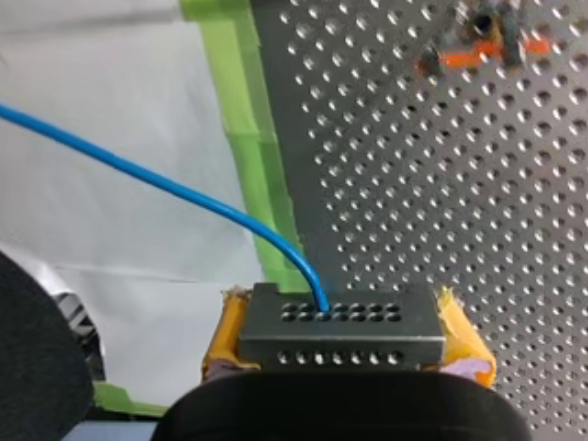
Find the depth of the surface at x=271, y=78. Tell me briefly.

Maybe 383 millimeters.

Seen from the camera, which is farther off, the grey connector at x=342, y=339 or the surface at x=515, y=89? Tell me briefly.

The surface at x=515, y=89 lies farther out.

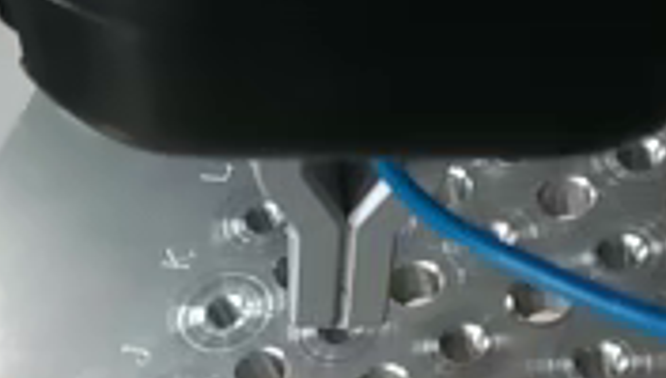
Find the depth of the surface at x=656, y=342. Tell me briefly.

Maybe 169 millimeters.

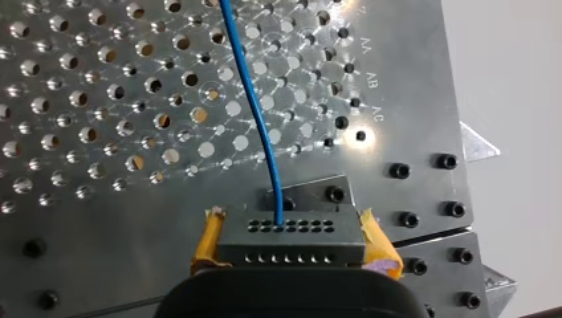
Find the depth of the connector at x=292, y=241. Tell me briefly.

Maybe 109 millimeters.

